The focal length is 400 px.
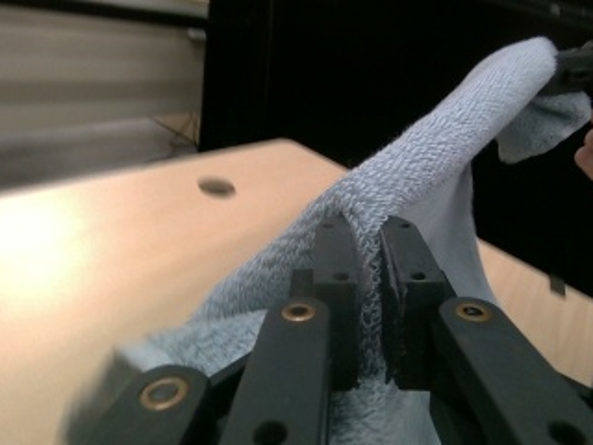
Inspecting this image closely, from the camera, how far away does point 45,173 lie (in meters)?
1.65

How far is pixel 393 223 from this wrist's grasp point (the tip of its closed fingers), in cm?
1.3

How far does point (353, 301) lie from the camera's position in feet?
0.26

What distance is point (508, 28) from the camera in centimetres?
102.8

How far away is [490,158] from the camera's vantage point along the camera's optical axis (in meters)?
1.12

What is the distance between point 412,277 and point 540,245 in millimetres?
1234

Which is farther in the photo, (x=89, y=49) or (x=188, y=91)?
(x=188, y=91)

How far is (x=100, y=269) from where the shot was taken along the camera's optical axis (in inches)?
14.81

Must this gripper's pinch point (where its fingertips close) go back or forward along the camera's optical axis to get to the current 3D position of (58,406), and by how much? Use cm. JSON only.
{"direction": "forward", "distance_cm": 15.3}

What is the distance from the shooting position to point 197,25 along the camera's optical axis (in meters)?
1.28

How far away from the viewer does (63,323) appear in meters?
0.32

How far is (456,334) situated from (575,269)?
49.71 inches

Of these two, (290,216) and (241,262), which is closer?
(241,262)

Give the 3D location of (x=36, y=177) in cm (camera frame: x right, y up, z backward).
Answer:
(-99.8, 17.4, -161.1)

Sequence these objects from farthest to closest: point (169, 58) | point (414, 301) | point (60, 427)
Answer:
point (169, 58) > point (60, 427) > point (414, 301)

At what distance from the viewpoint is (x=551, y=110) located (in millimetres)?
268

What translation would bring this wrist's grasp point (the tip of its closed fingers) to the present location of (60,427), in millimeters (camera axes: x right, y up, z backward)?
(-162, -118, -142)

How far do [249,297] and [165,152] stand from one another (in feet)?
6.77

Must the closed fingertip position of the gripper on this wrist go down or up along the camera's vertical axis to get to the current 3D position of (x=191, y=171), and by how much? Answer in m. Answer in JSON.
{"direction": "up", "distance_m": 0.079}

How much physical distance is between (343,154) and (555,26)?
71.7cm

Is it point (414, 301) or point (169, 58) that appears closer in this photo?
point (414, 301)

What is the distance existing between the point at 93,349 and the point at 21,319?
6.1 centimetres

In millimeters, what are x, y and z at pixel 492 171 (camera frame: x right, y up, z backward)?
(568, 148, -1129)

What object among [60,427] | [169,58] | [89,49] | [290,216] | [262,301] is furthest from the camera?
[169,58]

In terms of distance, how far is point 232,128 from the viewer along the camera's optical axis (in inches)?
61.46

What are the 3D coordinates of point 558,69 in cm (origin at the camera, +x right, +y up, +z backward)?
(16.7, 9.7, -24.3)

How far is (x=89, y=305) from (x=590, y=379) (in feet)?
1.59
